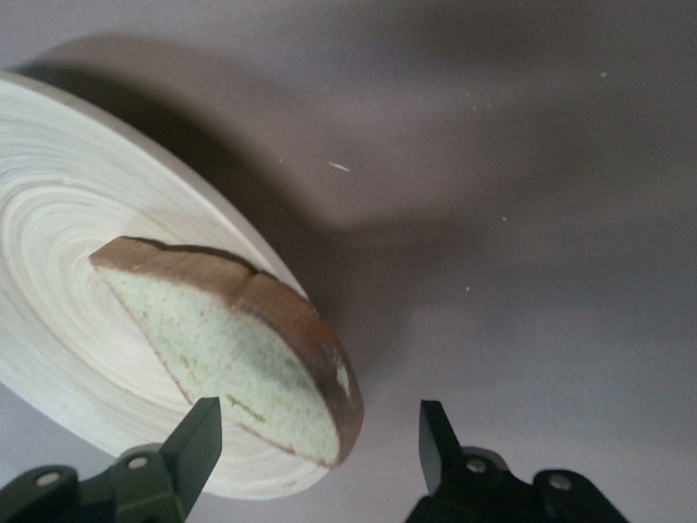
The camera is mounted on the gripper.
1. Should a person facing the camera turn right to look at the plate at (65, 274)? Answer in JSON.
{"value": "yes"}
2. Suppose the robot wants the plate at (65, 274) dead centre in its view. Should it rotate the camera left or right? Answer in JSON.
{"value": "left"}
